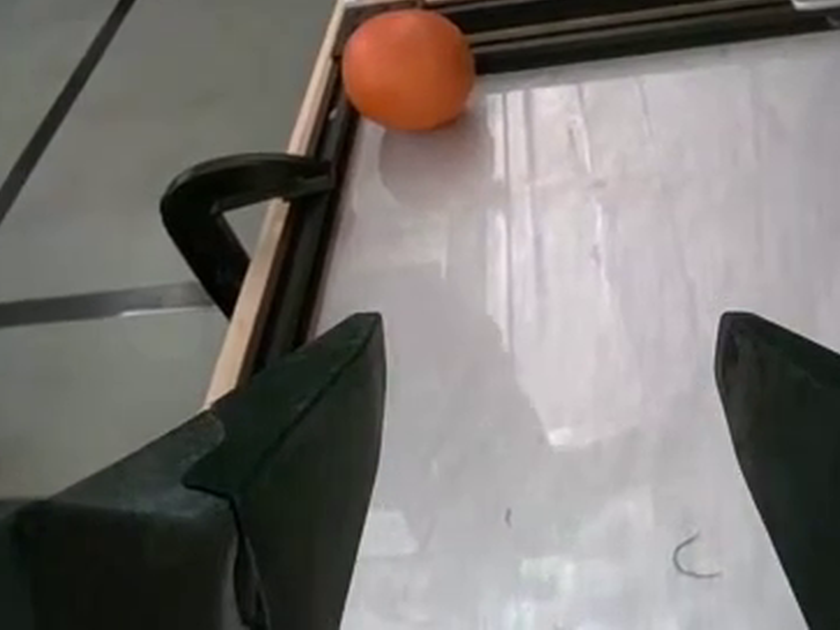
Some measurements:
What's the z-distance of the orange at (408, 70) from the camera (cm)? Looks like 42.4 centimetres.
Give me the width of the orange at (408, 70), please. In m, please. roughly 0.078 metres
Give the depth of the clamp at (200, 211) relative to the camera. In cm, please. The camera is 42.0 centimetres from the clamp at (200, 211).
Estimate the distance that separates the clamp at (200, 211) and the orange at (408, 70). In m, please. That's roughly 0.141 metres.
